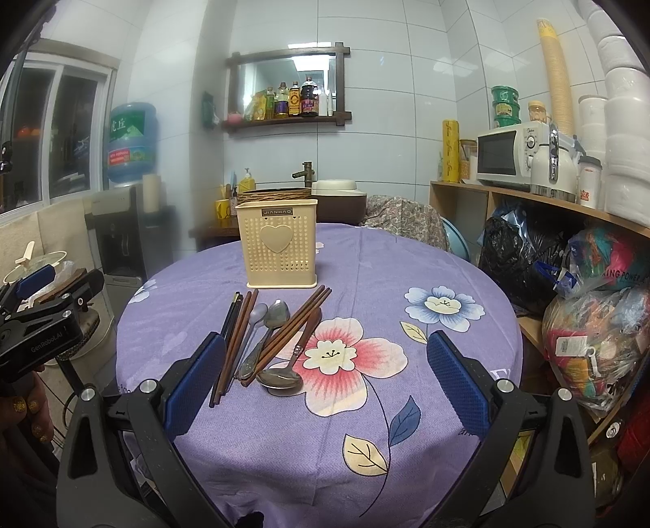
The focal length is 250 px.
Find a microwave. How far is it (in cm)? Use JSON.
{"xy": [506, 149], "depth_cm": 72.8}
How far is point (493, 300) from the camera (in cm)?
37.5
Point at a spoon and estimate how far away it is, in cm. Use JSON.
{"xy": [278, 314], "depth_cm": 34.4}
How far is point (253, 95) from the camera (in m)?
1.242
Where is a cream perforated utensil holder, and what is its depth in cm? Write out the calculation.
Position in the image: (278, 232)
Opposite edges: (242, 244), (315, 243)
Apparent size = √((315 − 242)² + (244 − 243)²) = 73 px
Real size ≈ 13.0 cm
Distance = focal length × real size / apparent size = 250 × 13.0 / 73 = 44.5 cm
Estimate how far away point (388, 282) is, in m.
0.470
